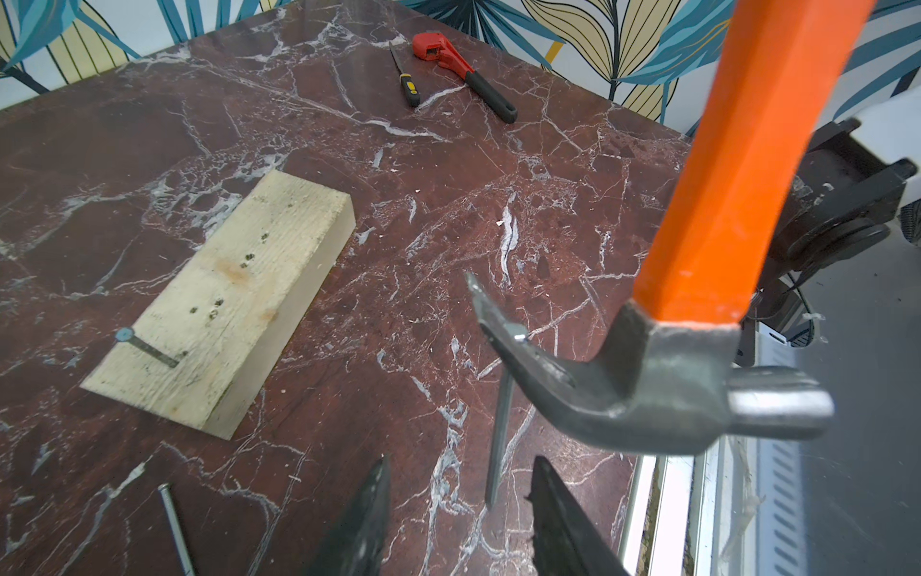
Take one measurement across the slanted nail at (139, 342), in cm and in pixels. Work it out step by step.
Actual span: about 4.2 cm
Edge pixels: (117, 331), (178, 361)
Apparent span = sqrt((178 - 117)^2 + (361 - 331)^2) = 68 px
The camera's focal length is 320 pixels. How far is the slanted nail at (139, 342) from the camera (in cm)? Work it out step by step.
Depth = focal length * actual span / apparent span = 320 * 4.2 / 68 = 19.8 cm
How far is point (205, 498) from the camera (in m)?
0.208
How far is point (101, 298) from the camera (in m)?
0.261
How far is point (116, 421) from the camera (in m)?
0.221
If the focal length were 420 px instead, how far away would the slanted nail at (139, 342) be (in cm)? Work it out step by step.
Depth = focal length * actual span / apparent span = 420 * 4.2 / 68 = 25.9 cm
